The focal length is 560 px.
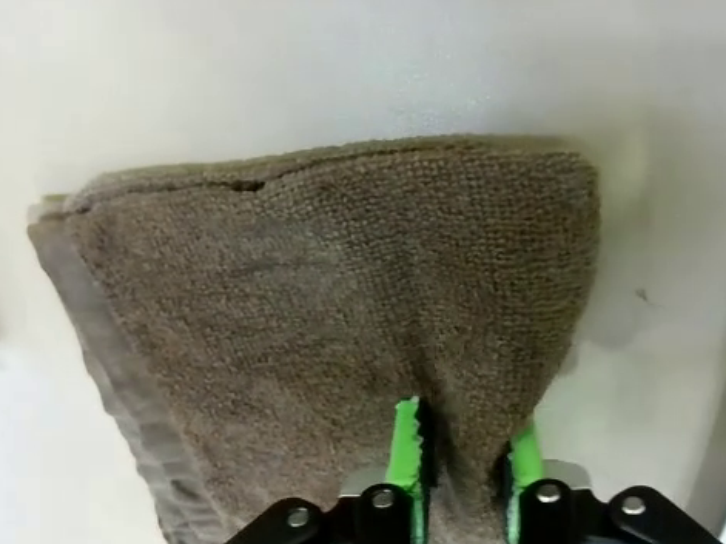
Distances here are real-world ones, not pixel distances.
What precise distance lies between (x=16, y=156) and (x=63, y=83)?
0.035 metres

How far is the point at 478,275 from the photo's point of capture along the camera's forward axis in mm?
124

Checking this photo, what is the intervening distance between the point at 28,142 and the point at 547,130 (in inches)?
5.85

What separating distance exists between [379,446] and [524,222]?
7.6 centimetres

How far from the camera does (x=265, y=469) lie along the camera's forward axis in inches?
6.66

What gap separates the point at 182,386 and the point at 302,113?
0.089 meters

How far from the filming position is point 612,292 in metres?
0.127

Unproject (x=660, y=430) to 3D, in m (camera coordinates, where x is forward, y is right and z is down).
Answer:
(0.140, 0.084, 0.045)

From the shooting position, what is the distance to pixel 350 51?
0.118 meters

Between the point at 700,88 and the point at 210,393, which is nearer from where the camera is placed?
the point at 700,88

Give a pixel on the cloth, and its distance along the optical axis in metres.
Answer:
[313,288], 0.137 metres

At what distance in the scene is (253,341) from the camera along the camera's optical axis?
148mm

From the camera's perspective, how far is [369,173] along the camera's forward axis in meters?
0.122

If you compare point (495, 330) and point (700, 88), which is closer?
point (700, 88)

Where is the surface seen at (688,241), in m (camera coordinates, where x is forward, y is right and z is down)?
(0.116, 0.076, -0.007)

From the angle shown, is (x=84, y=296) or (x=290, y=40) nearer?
(x=290, y=40)

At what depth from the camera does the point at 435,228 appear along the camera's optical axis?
0.123 meters

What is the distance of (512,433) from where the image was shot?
134mm
